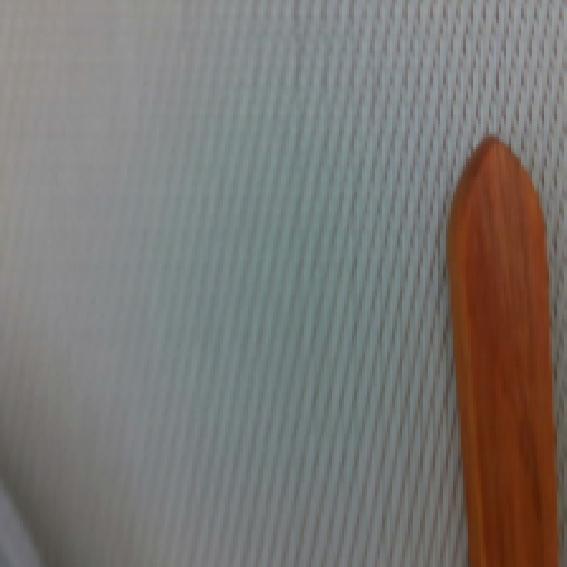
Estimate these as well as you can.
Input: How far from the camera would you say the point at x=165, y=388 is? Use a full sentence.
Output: From where the picture was taken, the point at x=165, y=388 is about 12.7 cm away.
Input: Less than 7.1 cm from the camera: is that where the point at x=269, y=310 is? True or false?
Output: false
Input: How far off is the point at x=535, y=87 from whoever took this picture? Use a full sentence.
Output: Measured from the camera, the point at x=535, y=87 is 12.9 cm away.
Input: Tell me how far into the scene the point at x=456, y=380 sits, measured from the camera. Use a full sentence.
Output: The z-distance from the camera to the point at x=456, y=380 is 12.7 cm.
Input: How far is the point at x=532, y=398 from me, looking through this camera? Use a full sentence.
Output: The point at x=532, y=398 has a depth from the camera of 12.5 cm.
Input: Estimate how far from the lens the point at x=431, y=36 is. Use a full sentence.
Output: The estimated depth of the point at x=431, y=36 from the camera is 12.7 cm.
